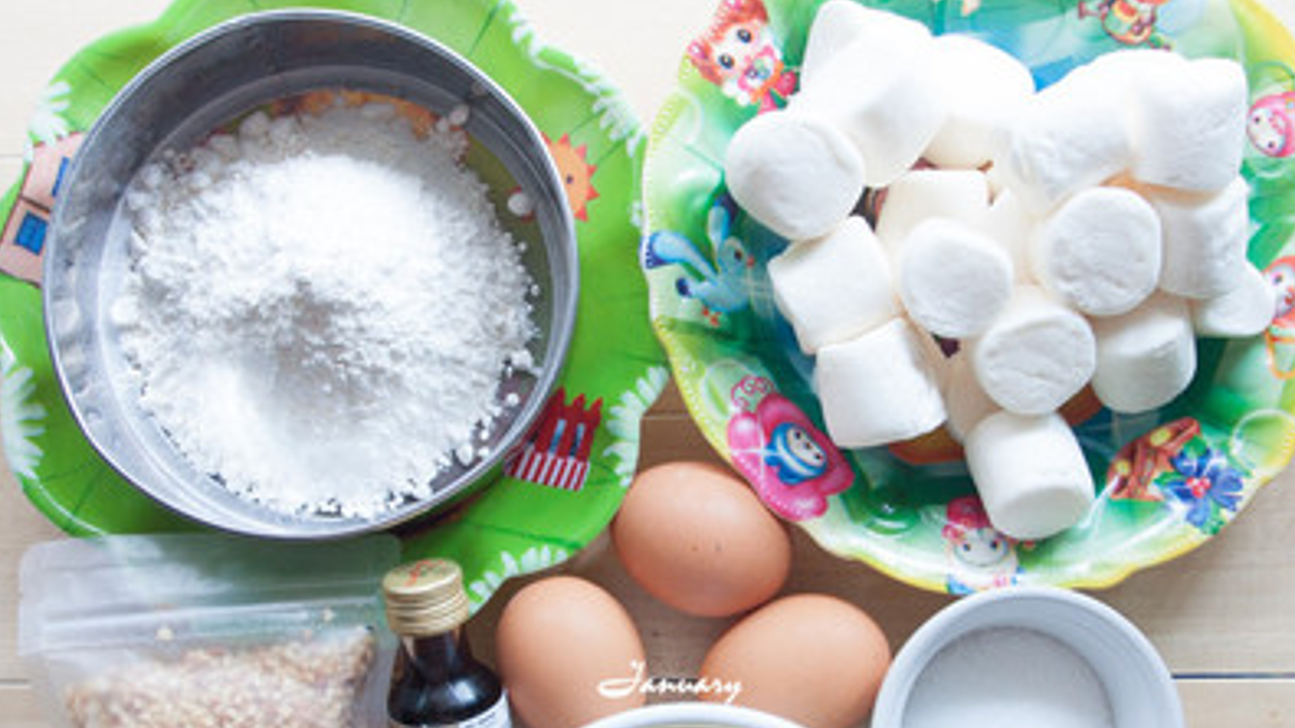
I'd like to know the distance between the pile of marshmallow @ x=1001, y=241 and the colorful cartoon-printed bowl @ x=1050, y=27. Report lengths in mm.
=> 68 millimetres
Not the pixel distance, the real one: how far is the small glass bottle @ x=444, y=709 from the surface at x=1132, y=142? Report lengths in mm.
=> 242 millimetres
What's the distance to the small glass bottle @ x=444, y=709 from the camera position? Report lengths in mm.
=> 432 millimetres
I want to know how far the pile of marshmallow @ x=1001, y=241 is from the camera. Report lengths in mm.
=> 432 millimetres
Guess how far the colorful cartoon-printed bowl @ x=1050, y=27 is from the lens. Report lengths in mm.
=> 447 millimetres
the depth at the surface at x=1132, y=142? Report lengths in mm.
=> 415 millimetres
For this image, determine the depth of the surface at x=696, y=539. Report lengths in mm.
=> 429 millimetres
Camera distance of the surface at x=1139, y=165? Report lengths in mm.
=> 417 millimetres
